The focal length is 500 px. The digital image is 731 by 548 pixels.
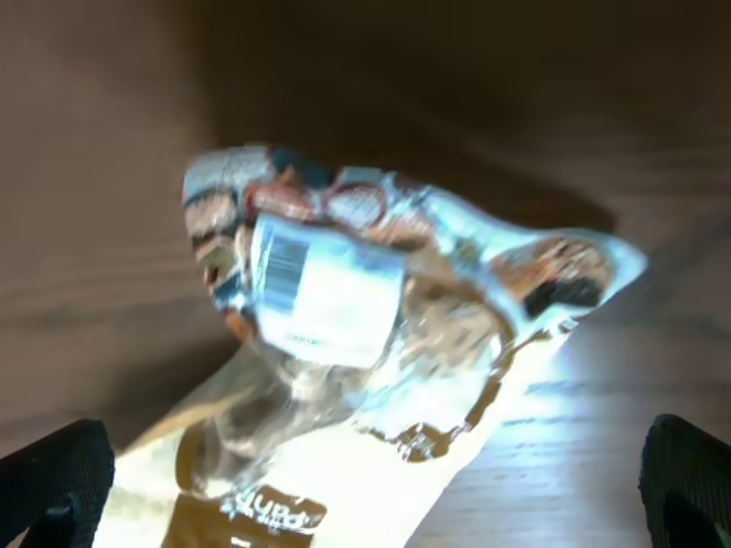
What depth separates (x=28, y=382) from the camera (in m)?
0.243

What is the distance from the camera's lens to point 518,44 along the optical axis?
17.7cm

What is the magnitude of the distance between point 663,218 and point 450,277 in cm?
8.7

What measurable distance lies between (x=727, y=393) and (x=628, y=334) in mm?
49

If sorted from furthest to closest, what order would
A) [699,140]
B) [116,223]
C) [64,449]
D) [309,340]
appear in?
1. [116,223]
2. [699,140]
3. [309,340]
4. [64,449]

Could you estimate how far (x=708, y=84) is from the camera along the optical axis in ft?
0.575

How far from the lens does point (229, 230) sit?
5.84 inches

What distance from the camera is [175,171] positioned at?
20.3 centimetres

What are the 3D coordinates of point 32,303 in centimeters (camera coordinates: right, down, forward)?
(-16.0, 1.4, 22.9)

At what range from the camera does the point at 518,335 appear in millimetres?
193

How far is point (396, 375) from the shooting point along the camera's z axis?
0.597ft

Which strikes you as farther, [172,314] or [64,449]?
[172,314]

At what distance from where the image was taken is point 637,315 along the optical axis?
0.202m

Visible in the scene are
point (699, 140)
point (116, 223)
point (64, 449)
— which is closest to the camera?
point (64, 449)

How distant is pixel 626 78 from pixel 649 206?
47mm

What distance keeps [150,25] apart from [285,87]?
0.192ft

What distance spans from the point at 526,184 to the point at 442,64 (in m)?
0.055

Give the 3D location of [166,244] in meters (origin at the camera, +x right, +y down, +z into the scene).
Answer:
(-0.087, -0.013, 0.213)

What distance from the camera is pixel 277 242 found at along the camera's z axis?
14.9cm

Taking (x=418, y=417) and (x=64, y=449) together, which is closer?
(x=64, y=449)

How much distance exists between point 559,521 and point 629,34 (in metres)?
0.208

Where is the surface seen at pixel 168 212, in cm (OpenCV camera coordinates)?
(-8.5, -2.7, 20.9)

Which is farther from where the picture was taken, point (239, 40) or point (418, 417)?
point (418, 417)
